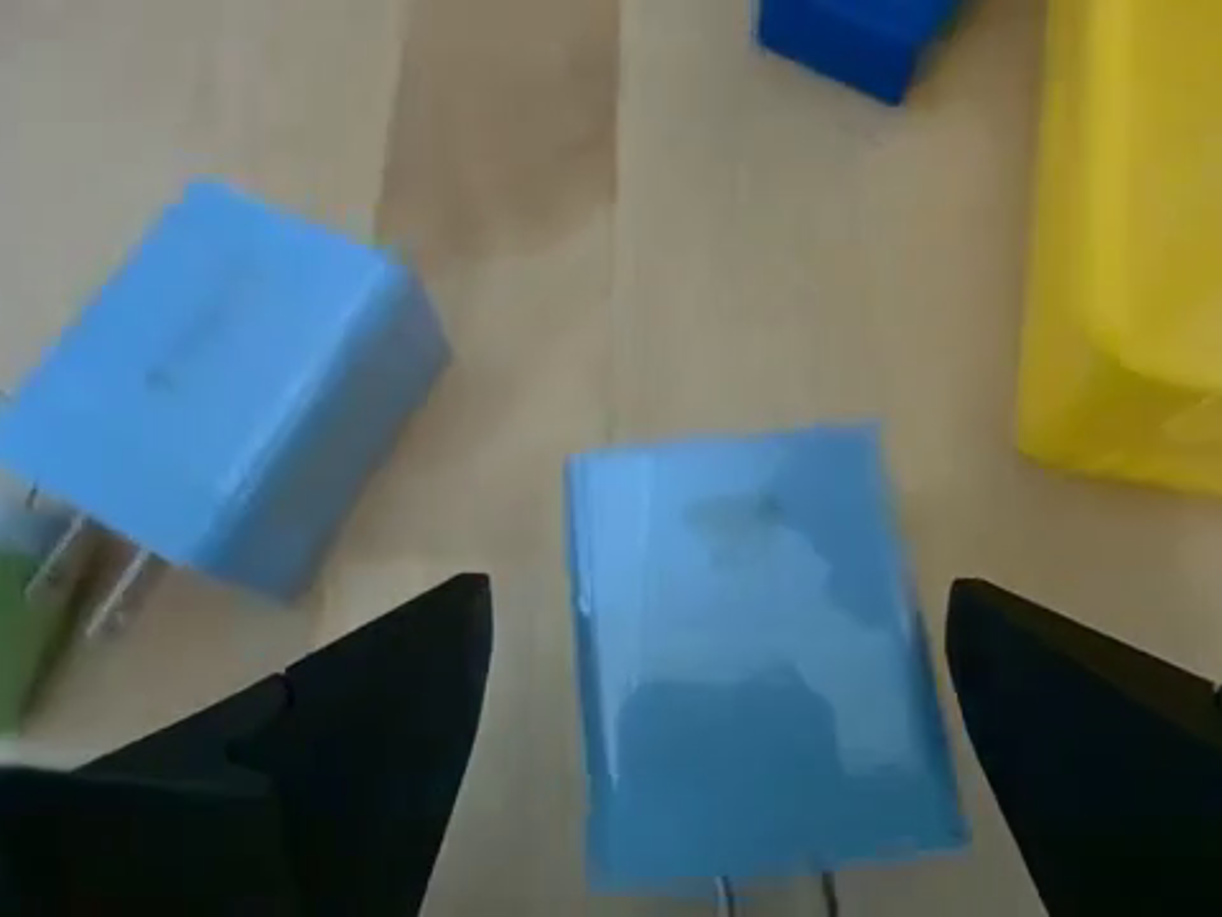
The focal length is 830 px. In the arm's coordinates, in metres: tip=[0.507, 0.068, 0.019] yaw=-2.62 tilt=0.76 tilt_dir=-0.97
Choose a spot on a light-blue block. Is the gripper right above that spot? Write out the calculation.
Light-blue block: pixel (757, 648)
Going straight down, the gripper lands at: (715, 610)
Offset right in the picture ≈ 0.005 m
Offset up in the picture ≈ -0.006 m
Picture right, in the arm's axes = (cos(yaw), sin(yaw)) = (cos(-2.62), sin(-2.62)) = (-0.867, -0.498)
Picture up, in the arm's axes = (-sin(yaw), cos(yaw)) = (0.498, -0.867)
Move = offset right * picture right + offset up * picture up = 0.005 * (-0.867, -0.498) + (-0.006) * (0.498, -0.867) = (-0.007, 0.003) m
New position = tip + move = (0.507, 0.068) + (-0.007, 0.003) = (0.500, 0.071) m
Length of the move = sqrt((-0.007)^2 + 0.003^2) = 0.008 m
Lined up (within 0.02 m)? 0.008 < 0.02, so yes
